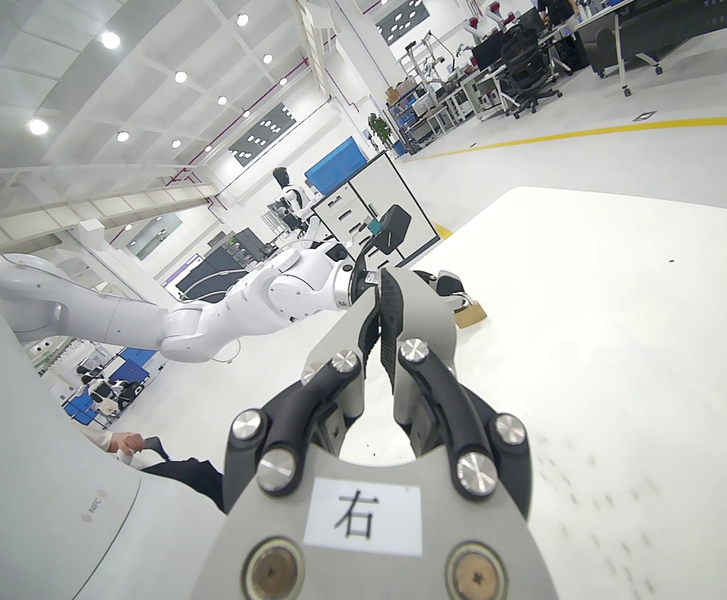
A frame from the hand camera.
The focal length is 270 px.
Query: What is the depth value of the padlock at <469, 313>?
a) 0.19 metres
b) 0.09 metres
c) 0.82 metres
d) 0.40 metres
Result: d)
Query: Tell me the distance from the camera to point <569, 152>.
a) 2.12 metres
b) 1.35 metres
c) 3.34 metres
Result: a)
Query: Of point <280, 110> and point <659, 157>, which lies nearer to the camera?
a) point <659, 157>
b) point <280, 110>
Result: a)
Query: Find the real distance, not the image one, between the padlock at <469, 313> and point <659, 157>.
a) 0.65 metres
b) 3.43 metres
c) 1.14 metres
d) 1.97 metres
Result: d)
Query: How far into the scene is point <607, 59>, counting from the camera?
a) 2.65 metres
b) 4.28 metres
Result: a)
